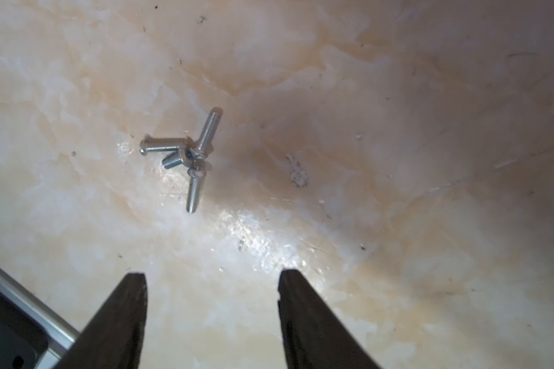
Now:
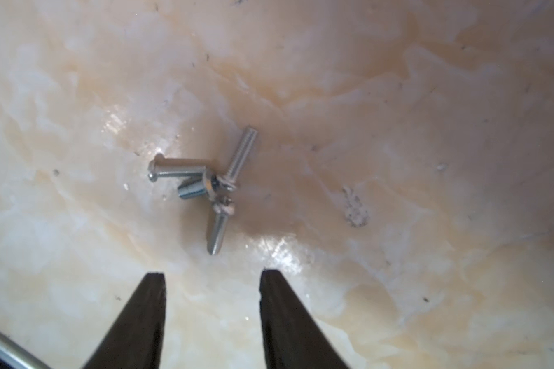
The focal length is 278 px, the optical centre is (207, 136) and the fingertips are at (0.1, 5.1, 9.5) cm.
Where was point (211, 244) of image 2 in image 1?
[189, 205]
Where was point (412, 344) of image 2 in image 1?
[357, 289]
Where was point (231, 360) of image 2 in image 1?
[211, 309]
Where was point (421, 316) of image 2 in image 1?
[361, 263]
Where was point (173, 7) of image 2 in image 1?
[155, 28]
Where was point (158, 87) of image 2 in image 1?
[146, 86]
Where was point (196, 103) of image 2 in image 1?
[174, 96]
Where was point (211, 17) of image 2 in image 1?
[181, 33]
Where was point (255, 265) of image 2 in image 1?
[225, 222]
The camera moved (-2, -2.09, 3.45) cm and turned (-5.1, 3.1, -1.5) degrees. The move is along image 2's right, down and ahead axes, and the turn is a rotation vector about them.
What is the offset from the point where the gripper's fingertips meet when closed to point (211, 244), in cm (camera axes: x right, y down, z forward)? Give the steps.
Match in image 1: (189, 205)
Lens distortion: small
Without the rotation = (189, 205) rotated by (5.1, -3.1, 1.5) degrees = (173, 179)
Shift in y = 179 - 244 = -65 px
Pixels from centre = 179 - 136 = 43 px
Depth = (focal length * move down - pixels from centre * move ahead) / shift = (278 * (-2.09) - 43 * 3.45) / (-65) = (-581.02 - 148.35) / (-65) = -729.37 / (-65) = 11.2 cm
Right of the camera ~ 0.1 cm
Down from the camera ~ 4.1 cm
Offset = (right, down, depth) - fingertips = (0.1, 4.1, 11.2) - (0.1, 5.1, 9.5) = (0.0, -1.0, 1.7) cm
Between the fingers? no
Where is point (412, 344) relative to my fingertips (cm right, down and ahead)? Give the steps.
Match in image 1: (357, 289)
Lens distortion: small
Without the rotation = (357, 289) rotated by (5.1, -3.1, 1.5) degrees = (329, 258)
Shift in y = 258 - 344 = -86 px
Pixels from centre = 258 - 136 = 122 px
Depth = (focal length * move down - pixels from centre * move ahead) / shift = (278 * (-2.09) - 122 * 3.45) / (-86) = (-581.02 - 420.9) / (-86) = -1001.92 / (-86) = 11.7 cm
Right of the camera ~ 8.7 cm
Down from the camera ~ 8.2 cm
Offset = (right, down, depth) - fingertips = (8.7, 8.2, 11.7) - (0.1, 5.1, 9.5) = (8.6, 3.1, 2.2) cm
Between the fingers? no
